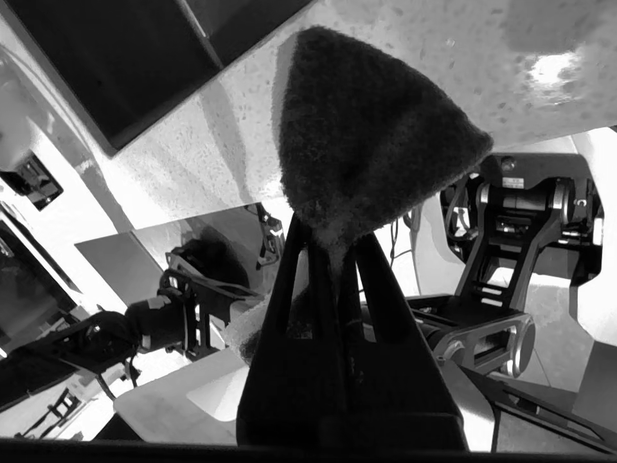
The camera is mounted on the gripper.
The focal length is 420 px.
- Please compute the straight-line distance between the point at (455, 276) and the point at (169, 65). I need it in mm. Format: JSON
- {"value_mm": 901}
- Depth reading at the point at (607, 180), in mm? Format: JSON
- {"value_mm": 775}
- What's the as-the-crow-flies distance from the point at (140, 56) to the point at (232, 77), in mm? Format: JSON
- {"value_mm": 337}
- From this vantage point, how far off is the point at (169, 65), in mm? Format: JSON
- {"value_mm": 557}
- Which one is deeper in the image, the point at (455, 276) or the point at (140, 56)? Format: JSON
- {"value": "point at (455, 276)"}
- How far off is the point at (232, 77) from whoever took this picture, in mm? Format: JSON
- {"value_mm": 272}
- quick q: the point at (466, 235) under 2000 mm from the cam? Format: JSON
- {"value": true}
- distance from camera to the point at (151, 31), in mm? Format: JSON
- {"value_mm": 542}
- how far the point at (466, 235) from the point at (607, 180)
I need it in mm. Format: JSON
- {"value_mm": 350}
